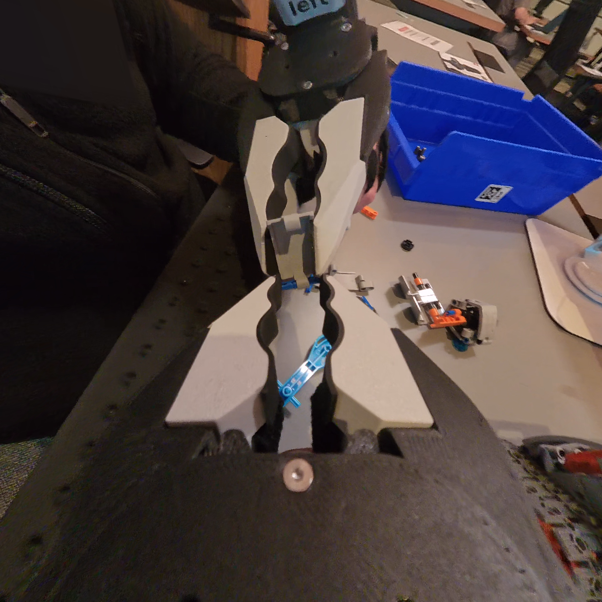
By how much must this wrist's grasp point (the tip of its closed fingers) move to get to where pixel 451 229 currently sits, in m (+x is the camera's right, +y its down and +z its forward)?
(0.219, -0.090, 0.218)

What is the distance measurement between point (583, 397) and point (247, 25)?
31.25 inches

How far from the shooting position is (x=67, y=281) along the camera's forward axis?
16.6 centimetres

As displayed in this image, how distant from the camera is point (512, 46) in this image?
2769mm

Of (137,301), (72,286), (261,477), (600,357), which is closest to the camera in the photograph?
(261,477)

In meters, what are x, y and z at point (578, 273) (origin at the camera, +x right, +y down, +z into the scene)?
(0.391, -0.039, 0.357)

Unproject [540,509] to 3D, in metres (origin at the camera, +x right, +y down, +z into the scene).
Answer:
(0.128, 0.112, 0.135)

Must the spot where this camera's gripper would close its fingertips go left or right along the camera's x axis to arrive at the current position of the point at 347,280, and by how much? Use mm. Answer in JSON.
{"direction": "right", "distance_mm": 51}

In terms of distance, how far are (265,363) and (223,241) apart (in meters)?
0.199

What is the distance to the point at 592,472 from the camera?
156 mm

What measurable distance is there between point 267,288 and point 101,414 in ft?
0.466

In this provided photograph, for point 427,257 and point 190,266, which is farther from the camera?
point 427,257

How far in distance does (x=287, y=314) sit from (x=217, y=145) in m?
0.237

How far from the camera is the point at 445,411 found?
6.5 cm

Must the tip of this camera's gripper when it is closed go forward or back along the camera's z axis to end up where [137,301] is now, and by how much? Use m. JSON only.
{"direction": "forward", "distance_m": 0.062}

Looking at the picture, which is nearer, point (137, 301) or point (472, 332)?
point (137, 301)

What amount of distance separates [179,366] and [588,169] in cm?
55.2

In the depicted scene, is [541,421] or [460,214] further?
[460,214]

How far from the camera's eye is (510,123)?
0.479 meters

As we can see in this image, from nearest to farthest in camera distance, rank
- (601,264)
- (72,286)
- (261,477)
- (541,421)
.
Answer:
(261,477) → (72,286) → (541,421) → (601,264)

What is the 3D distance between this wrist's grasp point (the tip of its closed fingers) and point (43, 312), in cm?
16.4

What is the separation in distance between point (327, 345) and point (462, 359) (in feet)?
0.483

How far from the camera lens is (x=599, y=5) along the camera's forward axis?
1498 mm

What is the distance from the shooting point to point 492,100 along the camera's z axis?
0.448 meters

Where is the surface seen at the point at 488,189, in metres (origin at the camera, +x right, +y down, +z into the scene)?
(0.277, -0.165, 0.375)

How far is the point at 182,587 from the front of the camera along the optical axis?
37 mm

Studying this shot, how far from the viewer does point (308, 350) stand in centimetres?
23.1
